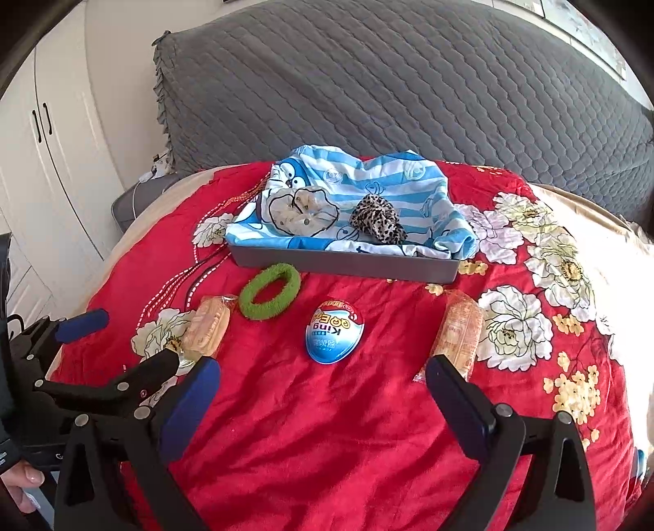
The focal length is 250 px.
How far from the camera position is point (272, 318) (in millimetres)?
280

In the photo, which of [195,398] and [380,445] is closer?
[195,398]

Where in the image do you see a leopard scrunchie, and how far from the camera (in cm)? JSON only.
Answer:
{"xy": [379, 222], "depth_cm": 30.7}

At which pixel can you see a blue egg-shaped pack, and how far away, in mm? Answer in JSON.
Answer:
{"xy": [333, 336], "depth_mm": 216}

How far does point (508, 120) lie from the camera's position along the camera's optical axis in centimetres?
44.0

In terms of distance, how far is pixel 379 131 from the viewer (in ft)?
1.87

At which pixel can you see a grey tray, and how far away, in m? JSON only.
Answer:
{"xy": [347, 264], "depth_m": 0.296}

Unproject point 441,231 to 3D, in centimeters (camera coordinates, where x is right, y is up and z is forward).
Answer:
(14.2, 6.6, 27.9)

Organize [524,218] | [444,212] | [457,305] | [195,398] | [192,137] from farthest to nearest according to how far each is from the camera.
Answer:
[192,137]
[524,218]
[444,212]
[457,305]
[195,398]

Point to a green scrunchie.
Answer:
(270,291)

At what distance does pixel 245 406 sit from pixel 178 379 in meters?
0.09

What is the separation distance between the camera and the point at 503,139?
481mm

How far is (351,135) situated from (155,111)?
1.07 metres

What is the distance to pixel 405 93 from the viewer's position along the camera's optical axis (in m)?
0.49

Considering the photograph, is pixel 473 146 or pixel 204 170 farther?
pixel 204 170

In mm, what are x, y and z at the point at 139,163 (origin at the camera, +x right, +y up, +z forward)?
(-1062, 700, 1026)

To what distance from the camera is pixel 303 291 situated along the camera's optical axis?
302 mm

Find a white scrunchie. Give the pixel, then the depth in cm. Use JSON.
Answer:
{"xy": [301, 210], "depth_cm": 37.3}

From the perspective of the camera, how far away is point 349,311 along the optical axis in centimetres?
23.2

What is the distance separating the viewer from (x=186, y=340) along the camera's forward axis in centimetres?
24.7

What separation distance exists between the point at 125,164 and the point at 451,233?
5.614 feet
